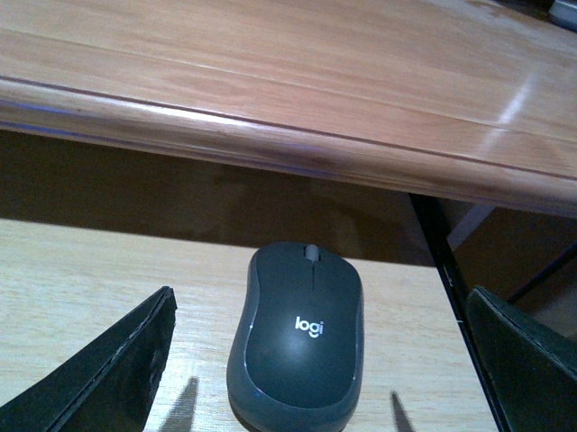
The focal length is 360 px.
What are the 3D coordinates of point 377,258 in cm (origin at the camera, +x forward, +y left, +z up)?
(22.6, -5.6, -2.4)

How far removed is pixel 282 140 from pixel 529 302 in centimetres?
27.4

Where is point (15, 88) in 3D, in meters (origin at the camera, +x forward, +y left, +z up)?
(0.141, 0.108, 0.052)

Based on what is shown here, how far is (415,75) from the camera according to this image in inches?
10.24

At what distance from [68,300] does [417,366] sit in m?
0.171

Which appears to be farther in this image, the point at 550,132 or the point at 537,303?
the point at 537,303

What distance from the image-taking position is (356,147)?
0.173 metres

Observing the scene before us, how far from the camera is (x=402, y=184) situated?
0.602 feet

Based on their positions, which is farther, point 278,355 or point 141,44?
point 141,44

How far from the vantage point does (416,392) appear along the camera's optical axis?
0.168 meters

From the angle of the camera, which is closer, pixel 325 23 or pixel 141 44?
pixel 141 44

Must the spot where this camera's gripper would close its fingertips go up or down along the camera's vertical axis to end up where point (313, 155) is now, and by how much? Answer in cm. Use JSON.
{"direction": "up", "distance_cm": 5.4}

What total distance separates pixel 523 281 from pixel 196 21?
33.4 centimetres

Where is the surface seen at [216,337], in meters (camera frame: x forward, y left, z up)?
(0.168, 0.034, -0.055)

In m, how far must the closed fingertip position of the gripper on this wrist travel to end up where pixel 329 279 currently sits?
0.067

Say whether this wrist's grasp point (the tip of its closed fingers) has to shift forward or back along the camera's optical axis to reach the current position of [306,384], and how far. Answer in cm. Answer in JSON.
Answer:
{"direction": "forward", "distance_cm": 3.0}

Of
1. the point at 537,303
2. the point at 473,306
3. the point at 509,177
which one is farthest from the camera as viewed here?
the point at 537,303

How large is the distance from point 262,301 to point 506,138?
176mm

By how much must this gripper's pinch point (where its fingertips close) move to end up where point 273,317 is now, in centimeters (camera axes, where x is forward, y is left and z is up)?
(4.4, 1.4, -1.7)

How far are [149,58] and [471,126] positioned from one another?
0.620 ft

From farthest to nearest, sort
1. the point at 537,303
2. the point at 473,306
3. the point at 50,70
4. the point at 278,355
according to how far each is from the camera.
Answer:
the point at 537,303, the point at 50,70, the point at 278,355, the point at 473,306

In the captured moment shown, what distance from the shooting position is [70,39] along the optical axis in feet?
0.603

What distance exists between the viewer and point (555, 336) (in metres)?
0.078

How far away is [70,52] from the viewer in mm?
174

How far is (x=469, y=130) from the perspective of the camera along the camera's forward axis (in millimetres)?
211

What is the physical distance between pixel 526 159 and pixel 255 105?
0.498ft

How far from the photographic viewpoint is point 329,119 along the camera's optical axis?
7.18 inches
